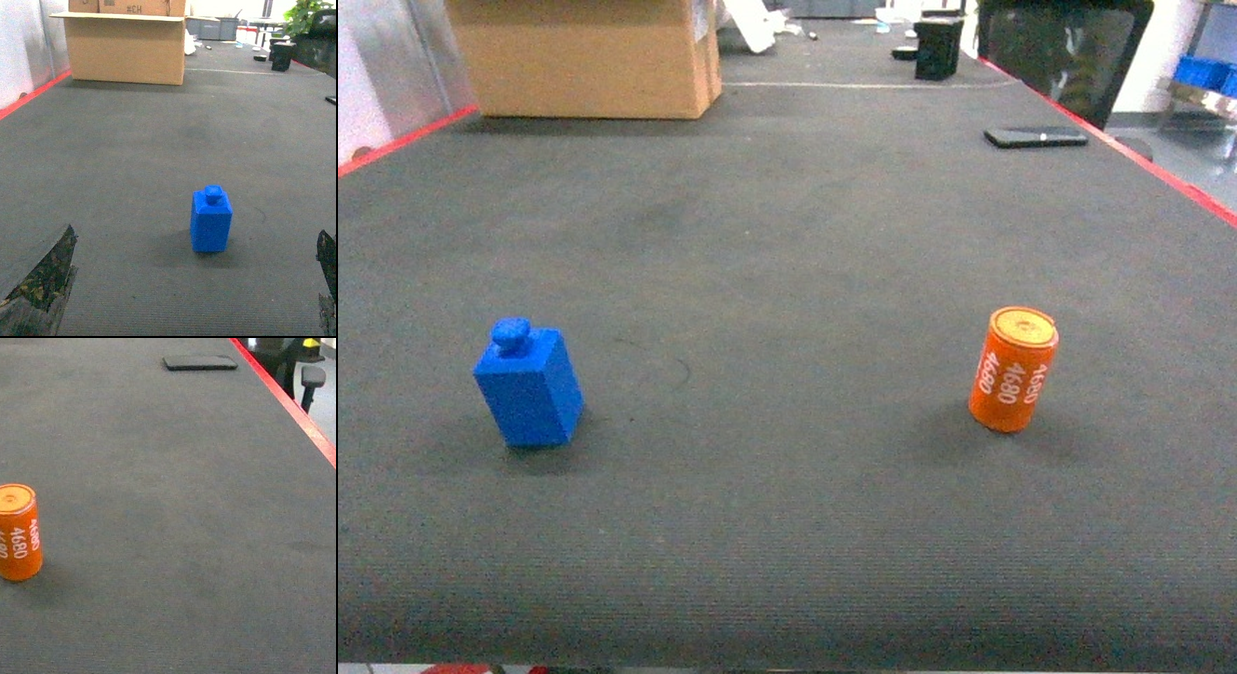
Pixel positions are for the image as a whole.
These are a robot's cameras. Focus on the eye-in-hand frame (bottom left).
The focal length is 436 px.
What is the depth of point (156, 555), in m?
0.440
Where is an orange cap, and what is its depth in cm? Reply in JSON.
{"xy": [13, 533], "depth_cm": 37.1}
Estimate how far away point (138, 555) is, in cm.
44.0
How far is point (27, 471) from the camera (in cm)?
58.5
